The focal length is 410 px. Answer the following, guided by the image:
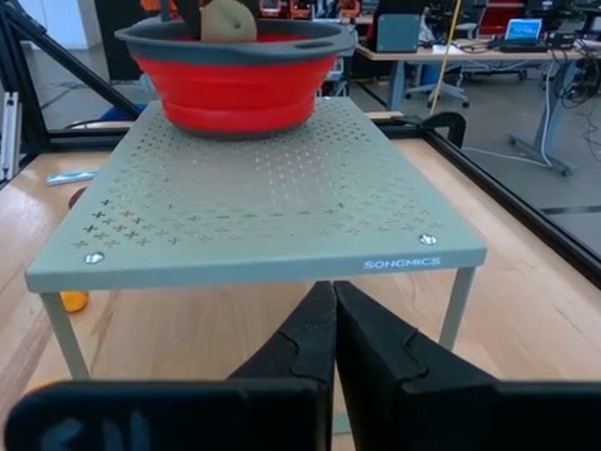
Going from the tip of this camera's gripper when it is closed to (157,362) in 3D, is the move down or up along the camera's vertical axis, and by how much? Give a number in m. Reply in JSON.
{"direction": "down", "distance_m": 0.096}

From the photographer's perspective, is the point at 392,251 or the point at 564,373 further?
the point at 564,373

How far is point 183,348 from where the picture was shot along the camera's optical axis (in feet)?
1.14

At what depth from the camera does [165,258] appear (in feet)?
0.65

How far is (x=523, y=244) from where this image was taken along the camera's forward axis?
1.598 ft

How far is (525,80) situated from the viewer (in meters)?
5.12

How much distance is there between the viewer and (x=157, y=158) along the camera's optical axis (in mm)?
302

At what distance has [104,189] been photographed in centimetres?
25.7

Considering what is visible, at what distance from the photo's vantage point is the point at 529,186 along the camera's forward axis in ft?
8.60

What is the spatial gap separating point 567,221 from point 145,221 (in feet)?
8.37

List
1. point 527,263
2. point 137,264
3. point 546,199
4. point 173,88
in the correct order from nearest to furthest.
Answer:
point 137,264 → point 173,88 → point 527,263 → point 546,199

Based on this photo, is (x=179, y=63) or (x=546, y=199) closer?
(x=179, y=63)

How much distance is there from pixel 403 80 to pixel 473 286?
2.45 metres

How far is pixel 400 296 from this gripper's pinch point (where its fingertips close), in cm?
31.8

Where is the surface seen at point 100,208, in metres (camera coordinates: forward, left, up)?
(0.237, 0.119, 0.010)

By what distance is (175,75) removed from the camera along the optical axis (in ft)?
0.96

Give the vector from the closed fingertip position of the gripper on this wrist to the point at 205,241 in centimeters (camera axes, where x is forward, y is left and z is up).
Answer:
(10.2, 5.8, 1.1)

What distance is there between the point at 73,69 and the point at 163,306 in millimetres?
494

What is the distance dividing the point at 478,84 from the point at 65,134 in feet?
17.23

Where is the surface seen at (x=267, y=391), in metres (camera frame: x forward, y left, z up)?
(0.034, 0.003, -0.014)

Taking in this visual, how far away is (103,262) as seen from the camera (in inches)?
7.62

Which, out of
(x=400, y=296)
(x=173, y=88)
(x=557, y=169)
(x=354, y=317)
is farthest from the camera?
(x=557, y=169)

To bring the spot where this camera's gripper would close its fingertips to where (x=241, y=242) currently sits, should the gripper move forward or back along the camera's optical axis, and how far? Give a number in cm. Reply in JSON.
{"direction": "forward", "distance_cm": 10.2}

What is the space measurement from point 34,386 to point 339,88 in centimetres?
224.7

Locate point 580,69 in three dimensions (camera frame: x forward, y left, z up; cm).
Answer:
(269.8, -185.5, 103.5)

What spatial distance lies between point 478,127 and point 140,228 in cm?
389.9

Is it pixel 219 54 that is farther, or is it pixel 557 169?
pixel 557 169
